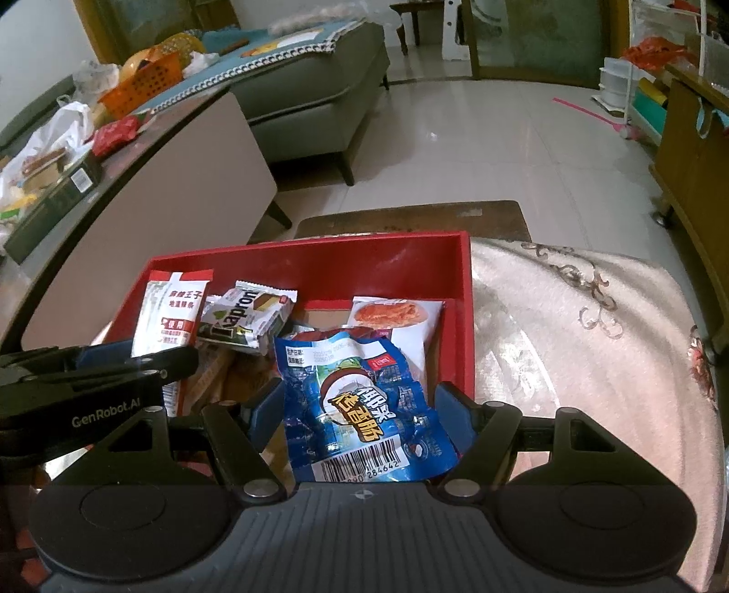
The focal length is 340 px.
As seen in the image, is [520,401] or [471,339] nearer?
[471,339]

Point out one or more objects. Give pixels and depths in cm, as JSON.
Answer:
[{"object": "blue coconut snack packet", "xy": [359, 402], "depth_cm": 13.7}, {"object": "orange-picture packet", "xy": [396, 319], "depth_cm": 23.1}, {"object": "green wafer packet", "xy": [248, 321], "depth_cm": 23.4}]

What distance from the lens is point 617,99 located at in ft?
2.900

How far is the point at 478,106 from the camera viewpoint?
3.573 feet

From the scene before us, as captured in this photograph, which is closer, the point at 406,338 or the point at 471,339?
the point at 471,339

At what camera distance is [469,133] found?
0.955m

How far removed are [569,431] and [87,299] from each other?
47.0 centimetres

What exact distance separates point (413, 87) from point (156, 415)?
1.666 m

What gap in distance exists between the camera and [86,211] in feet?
0.992

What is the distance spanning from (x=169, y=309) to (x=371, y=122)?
1.188 metres

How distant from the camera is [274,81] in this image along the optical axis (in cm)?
60.7

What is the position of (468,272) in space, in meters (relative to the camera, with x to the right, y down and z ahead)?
(0.060, -0.021, 0.189)

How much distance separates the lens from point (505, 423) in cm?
8.1

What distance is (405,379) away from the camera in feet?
0.489

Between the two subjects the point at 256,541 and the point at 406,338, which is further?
the point at 406,338

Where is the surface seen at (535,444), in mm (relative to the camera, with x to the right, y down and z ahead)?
(48, 38, 81)

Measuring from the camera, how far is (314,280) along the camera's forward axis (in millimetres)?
267

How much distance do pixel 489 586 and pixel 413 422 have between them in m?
0.100
